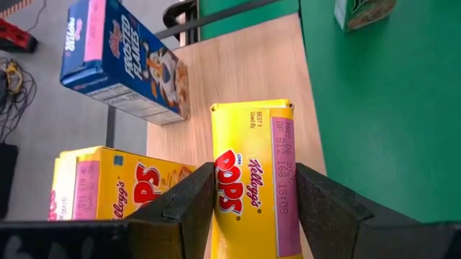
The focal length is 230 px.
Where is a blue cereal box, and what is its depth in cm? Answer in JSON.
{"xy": [122, 68], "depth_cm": 17.9}
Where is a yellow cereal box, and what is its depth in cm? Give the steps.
Position in the image: (255, 220)
Endpoints: (216, 180), (294, 178)
Span in the image = √((294 − 216)² + (180 − 178)²) = 78 px
Physical span ≈ 3.2 cm
Depth = focal length × physical span ÷ span in the image = 230 × 3.2 ÷ 78 = 9.4 cm
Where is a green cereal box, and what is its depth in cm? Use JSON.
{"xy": [357, 13], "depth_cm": 33.6}
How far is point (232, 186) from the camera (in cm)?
9.4
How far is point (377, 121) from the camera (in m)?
0.332
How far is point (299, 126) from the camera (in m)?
0.225
